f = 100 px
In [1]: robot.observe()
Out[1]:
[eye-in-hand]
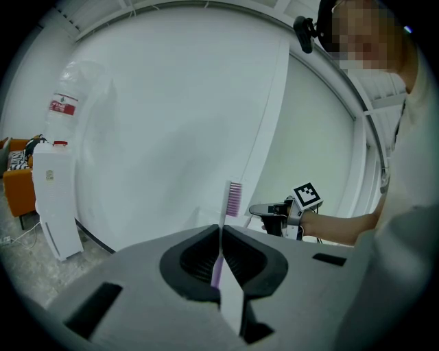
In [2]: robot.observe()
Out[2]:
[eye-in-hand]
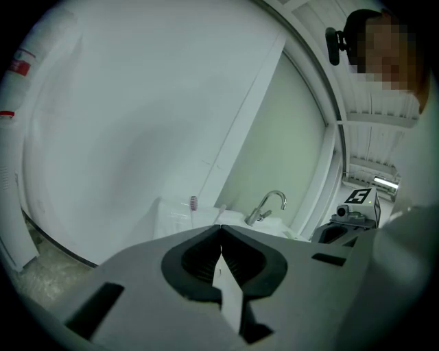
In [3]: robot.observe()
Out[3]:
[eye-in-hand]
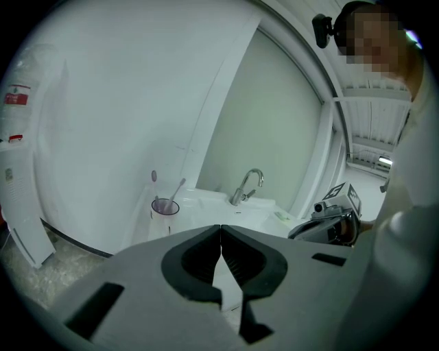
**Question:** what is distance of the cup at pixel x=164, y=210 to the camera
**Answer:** Roughly 258 mm

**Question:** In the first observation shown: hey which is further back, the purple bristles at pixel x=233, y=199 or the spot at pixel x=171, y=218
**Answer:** The spot at pixel x=171, y=218

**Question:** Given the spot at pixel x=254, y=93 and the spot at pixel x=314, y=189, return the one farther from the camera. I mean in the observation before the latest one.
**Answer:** The spot at pixel x=314, y=189

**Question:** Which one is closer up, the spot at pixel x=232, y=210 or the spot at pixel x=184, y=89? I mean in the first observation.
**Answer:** The spot at pixel x=232, y=210

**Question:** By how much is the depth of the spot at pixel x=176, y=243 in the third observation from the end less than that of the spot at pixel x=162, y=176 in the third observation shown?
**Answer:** 415 mm

